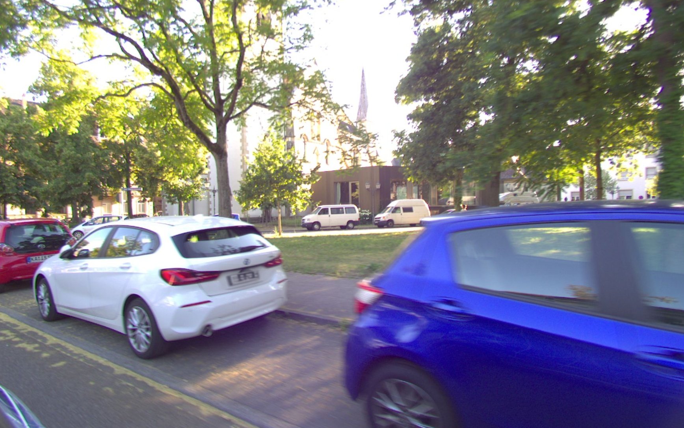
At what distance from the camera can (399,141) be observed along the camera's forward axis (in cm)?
2865

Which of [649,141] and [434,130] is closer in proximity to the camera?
[434,130]

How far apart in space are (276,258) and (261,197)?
1805 cm

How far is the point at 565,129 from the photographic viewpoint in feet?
48.2

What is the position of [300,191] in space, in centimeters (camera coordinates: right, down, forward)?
(-253, -133, 2389)

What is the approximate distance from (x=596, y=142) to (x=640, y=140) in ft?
56.0

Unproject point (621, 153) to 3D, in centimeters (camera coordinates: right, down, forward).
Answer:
(2043, -432, 2951)

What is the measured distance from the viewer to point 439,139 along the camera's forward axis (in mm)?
18438

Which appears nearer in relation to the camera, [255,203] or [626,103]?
[626,103]

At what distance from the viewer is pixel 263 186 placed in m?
23.9

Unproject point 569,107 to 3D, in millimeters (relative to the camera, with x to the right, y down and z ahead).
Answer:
(4151, -1886, 7352)

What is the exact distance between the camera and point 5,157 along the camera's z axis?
3081 centimetres

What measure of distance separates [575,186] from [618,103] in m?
6.68

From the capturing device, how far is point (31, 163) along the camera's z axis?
1278 inches

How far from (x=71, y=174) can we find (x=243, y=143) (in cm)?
1508

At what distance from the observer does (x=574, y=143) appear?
569 inches

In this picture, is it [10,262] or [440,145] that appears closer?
[10,262]

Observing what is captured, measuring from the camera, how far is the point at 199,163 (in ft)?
59.4

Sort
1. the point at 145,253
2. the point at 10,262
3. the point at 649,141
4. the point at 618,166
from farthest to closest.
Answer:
the point at 618,166, the point at 649,141, the point at 10,262, the point at 145,253

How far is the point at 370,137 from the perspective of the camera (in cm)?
1506

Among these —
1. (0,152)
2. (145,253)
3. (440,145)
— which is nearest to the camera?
(145,253)

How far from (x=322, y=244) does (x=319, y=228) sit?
55.0 ft

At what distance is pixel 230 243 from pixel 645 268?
12.2ft
